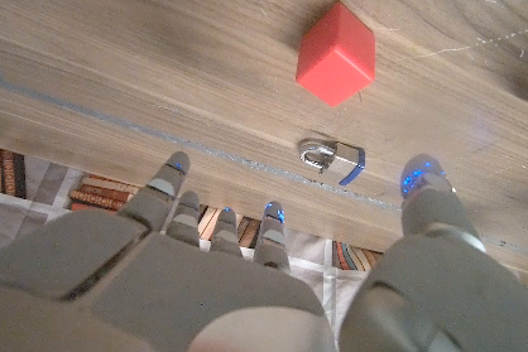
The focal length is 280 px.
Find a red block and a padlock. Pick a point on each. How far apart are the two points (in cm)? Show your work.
Red block: pixel (337, 46), depth ≈ 17.5 cm
Padlock: pixel (341, 159), depth ≈ 32.9 cm
Difference across the image ≈ 6.7 cm
Depth difference = 32.9 - 17.5 = 15.4 cm
Total distance = sqrt(difference across the image^2 + depth difference^2) = sqrt(6.7^2 + 15.4^2) = 16.8 cm
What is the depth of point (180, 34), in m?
0.24
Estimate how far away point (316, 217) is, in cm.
58.7
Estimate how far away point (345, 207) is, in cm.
51.8
